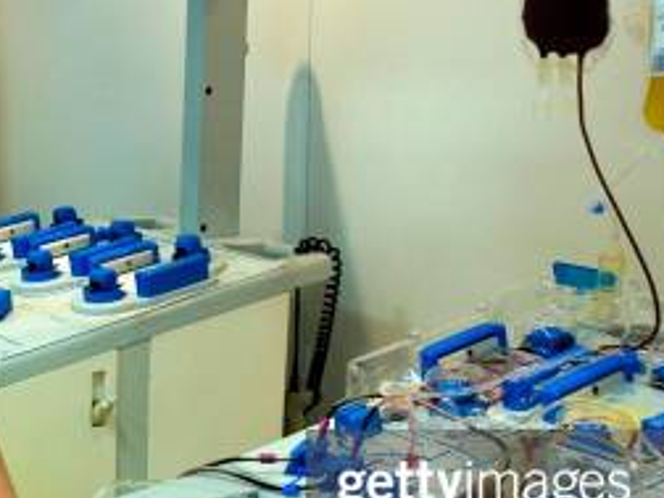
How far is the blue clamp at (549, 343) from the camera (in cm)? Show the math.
Endpoints: (524, 336), (575, 346)
Real size ≈ 6.0 cm
Apparent size = √((575 − 524)² + (346 − 336)²) = 52 px
Focal length ≈ 1230 px
Depth = focal length × real size ÷ apparent size = 1230 × 6.0 ÷ 52 = 141.9 cm
